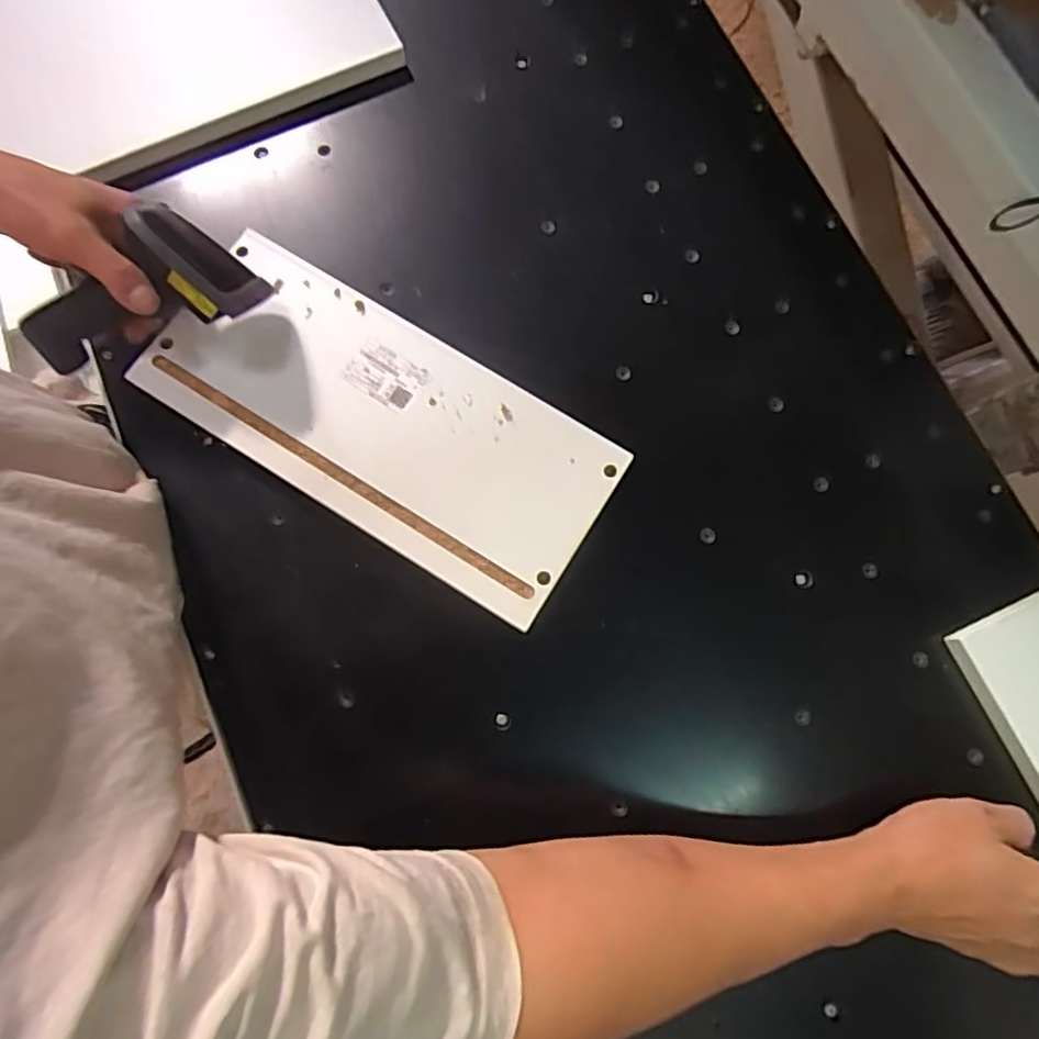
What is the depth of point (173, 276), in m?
0.42
